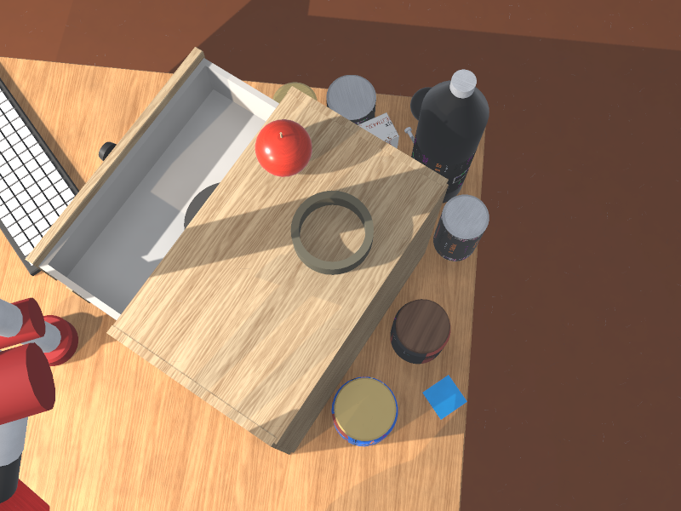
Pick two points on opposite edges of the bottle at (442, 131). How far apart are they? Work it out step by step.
Physical size ≈ 8.5 cm
Edges: (418, 122), (477, 145)
Apparent size = √((477 − 418)² + (145 − 122)²) = 63 px
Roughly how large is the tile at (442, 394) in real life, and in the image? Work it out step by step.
Physical size ≈ 4.5 cm
Edges: (435, 384), (453, 410)
Apparent size = √((453 − 435)² + (410 − 384)²) = 32 px
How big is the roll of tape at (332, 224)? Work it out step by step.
Physical size ≈ 9.7 cm
Edges: (332, 191), (332, 274)
Apparent size = 274 − 191 = 83 px
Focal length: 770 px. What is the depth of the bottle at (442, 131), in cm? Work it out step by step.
Depth = focal length × physical size / apparent size = 770 × 8.5 / 63 = 103.9 cm
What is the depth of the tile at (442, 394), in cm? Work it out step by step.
Depth = focal length × physical size / apparent size = 770 × 4.5 / 32 = 108.3 cm
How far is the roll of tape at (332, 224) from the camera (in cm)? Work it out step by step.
Depth = focal length × physical size / apparent size = 770 × 9.7 / 83 = 90.0 cm
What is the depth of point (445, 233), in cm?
109.5
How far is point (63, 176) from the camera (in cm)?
121.6
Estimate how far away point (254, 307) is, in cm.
87.5
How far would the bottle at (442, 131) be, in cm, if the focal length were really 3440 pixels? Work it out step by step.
Depth = focal length × physical size / apparent size = 3440 × 8.5 / 63 = 464.1 cm
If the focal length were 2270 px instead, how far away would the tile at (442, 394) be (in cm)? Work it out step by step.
Depth = focal length × physical size / apparent size = 2270 × 4.5 / 32 = 319.2 cm
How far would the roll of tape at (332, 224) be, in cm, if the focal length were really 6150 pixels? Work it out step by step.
Depth = focal length × physical size / apparent size = 6150 × 9.7 / 83 = 718.7 cm
